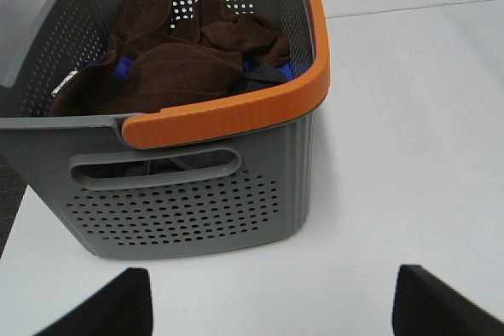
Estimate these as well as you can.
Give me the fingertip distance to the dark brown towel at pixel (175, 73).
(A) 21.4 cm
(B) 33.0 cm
(B) 33.0 cm
